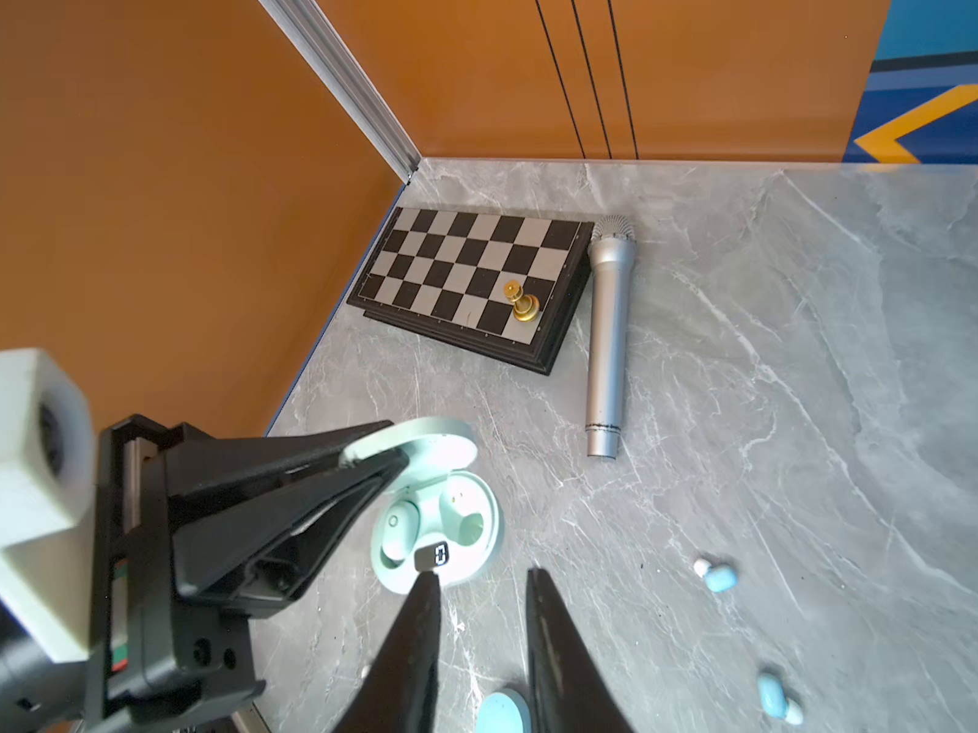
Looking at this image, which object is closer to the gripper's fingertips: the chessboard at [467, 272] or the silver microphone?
The silver microphone.
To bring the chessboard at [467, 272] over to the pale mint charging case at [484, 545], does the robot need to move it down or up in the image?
Down.
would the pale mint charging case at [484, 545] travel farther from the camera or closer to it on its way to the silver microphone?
Farther.
